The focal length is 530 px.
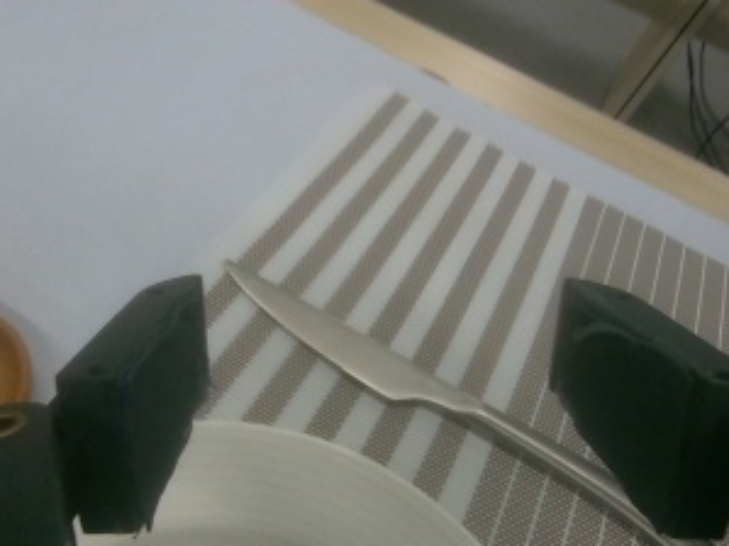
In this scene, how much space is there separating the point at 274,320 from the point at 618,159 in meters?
0.29

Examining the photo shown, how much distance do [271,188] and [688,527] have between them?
23.8 cm

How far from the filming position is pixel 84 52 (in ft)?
1.00

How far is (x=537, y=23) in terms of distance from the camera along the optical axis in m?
1.89

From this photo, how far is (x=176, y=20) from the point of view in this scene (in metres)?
0.34

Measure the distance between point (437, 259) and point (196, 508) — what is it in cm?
16.7

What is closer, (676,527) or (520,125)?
(676,527)

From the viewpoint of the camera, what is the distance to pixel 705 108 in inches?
67.77

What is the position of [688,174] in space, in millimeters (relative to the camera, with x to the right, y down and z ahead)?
(241, -74, 409)

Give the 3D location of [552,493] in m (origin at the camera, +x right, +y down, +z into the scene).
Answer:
(0.075, 0.089, 0.219)

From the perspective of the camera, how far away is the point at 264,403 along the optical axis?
0.684 feet

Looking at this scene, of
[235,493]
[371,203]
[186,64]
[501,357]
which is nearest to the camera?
[235,493]

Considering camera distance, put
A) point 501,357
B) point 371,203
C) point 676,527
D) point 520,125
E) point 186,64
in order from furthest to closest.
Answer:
point 520,125
point 186,64
point 371,203
point 501,357
point 676,527

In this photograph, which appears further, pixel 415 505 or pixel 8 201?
pixel 8 201

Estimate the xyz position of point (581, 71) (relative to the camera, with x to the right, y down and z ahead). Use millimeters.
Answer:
(801, -747, 2011)

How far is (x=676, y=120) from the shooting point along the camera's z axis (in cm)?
186.0

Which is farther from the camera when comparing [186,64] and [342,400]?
[186,64]

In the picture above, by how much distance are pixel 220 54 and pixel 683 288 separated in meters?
0.31

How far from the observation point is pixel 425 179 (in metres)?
0.31

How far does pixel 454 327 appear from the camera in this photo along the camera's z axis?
254mm

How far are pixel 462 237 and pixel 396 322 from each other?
7.1 centimetres

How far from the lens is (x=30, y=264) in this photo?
8.56 inches

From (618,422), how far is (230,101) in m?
0.29
